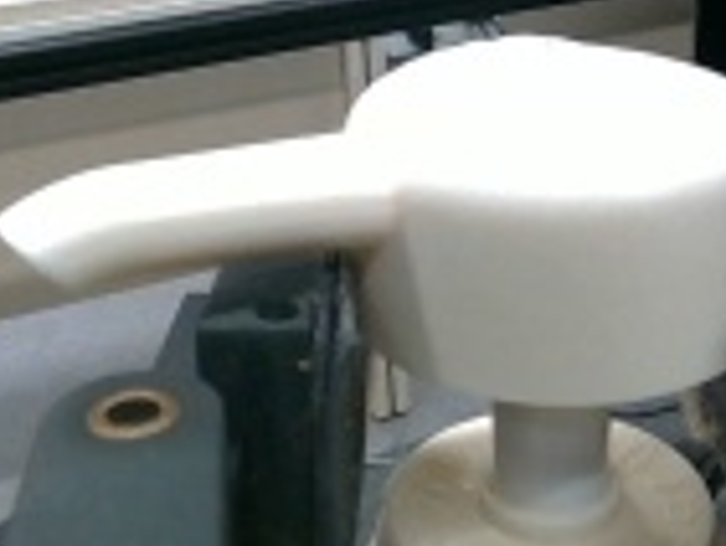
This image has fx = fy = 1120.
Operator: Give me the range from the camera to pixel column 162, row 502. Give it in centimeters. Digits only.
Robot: 6.6
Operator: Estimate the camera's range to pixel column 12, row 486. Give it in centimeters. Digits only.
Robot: 169.6
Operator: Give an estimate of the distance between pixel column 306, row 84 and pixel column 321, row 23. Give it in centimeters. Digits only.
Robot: 53.2
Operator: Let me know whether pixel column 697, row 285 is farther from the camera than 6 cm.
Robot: Yes
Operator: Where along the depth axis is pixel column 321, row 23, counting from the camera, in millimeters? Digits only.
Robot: 980
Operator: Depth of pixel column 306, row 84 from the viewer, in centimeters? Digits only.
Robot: 150.9
